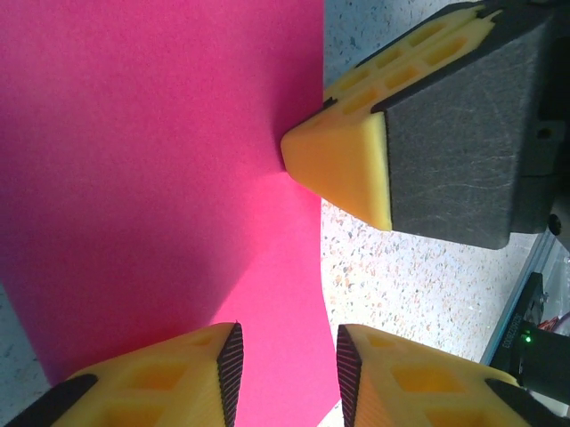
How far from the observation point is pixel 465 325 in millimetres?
273

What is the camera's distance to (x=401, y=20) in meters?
0.170

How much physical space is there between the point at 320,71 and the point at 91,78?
0.082m

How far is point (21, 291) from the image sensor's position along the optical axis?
0.077 metres

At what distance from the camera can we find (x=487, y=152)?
8.0 cm

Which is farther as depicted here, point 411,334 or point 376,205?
point 411,334

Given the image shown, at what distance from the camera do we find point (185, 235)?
0.103m

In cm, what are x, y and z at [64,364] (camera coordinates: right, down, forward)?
(-5.4, 3.7, 8.4)

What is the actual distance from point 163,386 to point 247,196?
0.205 ft

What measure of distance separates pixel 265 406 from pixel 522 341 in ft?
1.086

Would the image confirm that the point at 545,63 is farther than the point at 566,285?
No

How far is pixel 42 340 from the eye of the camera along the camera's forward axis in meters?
0.081

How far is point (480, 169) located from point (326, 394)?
0.405ft

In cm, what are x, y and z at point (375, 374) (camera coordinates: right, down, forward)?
(1.6, 2.9, 6.3)

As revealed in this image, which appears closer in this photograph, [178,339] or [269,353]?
[178,339]

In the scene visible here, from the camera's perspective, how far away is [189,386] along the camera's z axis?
59 mm

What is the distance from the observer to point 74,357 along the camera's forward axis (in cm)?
8.5
